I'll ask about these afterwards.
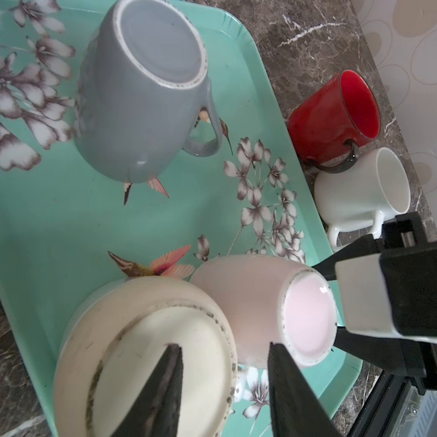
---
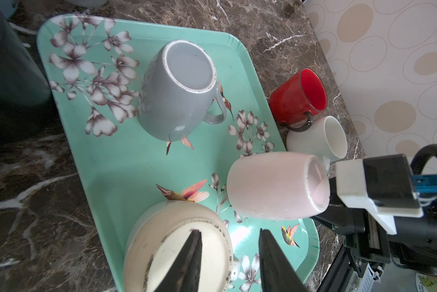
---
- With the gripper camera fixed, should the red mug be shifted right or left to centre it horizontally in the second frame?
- Left
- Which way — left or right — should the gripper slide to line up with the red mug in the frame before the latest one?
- Right
